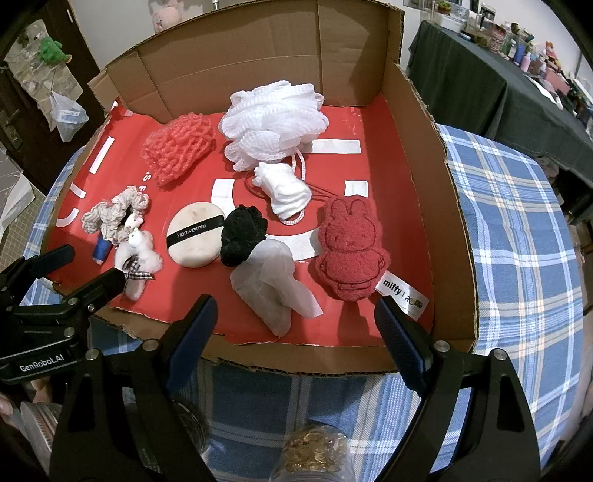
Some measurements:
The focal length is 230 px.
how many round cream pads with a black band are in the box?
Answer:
just one
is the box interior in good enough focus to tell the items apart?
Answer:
Yes, the items in the box are reasonably sharp and easy to tell apart.
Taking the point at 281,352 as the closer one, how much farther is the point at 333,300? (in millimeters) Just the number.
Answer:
30
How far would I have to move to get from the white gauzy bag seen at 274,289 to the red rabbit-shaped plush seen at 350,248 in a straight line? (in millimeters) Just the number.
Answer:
52
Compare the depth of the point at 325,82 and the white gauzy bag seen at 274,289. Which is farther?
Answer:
point at 325,82
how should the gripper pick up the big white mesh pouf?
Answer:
Close gently on the bunched mesh and lift slowly so the loops don't snag.
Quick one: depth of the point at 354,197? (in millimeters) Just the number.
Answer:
156
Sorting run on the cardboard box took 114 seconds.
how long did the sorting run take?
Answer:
The sorting run took 114 seconds.
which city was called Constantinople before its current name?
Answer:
Istanbul
